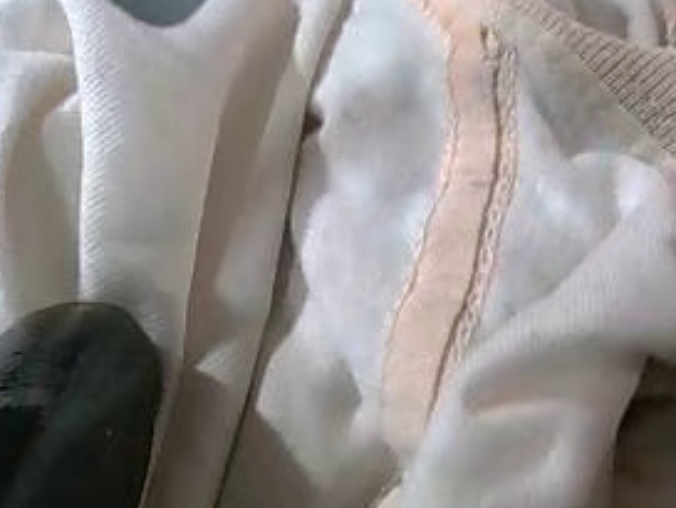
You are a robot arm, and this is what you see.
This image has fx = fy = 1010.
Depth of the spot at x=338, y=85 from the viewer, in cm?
Roughly 12.4 cm from the viewpoint.
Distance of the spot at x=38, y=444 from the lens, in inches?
2.9 in.
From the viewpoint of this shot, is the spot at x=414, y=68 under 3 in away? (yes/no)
no
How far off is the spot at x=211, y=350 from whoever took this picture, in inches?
Roughly 4.2 in.
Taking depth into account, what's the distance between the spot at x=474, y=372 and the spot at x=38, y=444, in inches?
The distance is about 1.5 in.
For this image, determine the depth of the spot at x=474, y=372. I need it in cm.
Around 9.2 cm.
